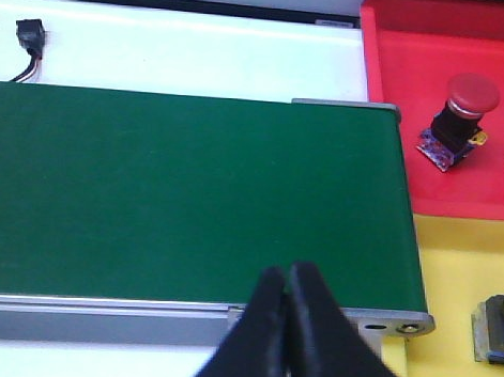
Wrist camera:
From the image, the width of the red button seen at (473, 92) is estimated at 4 centimeters.
The yellow tray seen at (473, 257) lies at roughly 39 centimeters from the camera.
